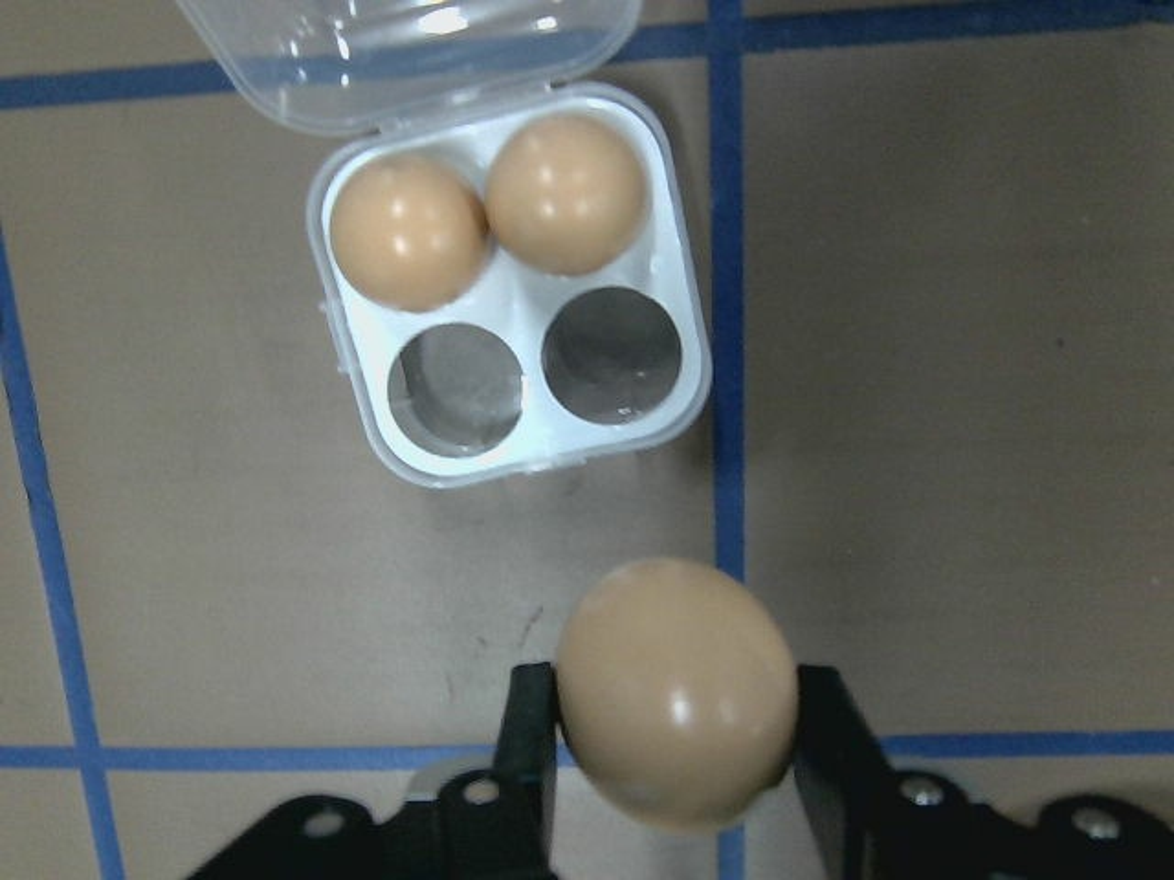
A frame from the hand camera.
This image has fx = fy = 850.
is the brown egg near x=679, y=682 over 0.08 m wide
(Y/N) N
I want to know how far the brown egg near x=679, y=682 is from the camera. ~0.13 m
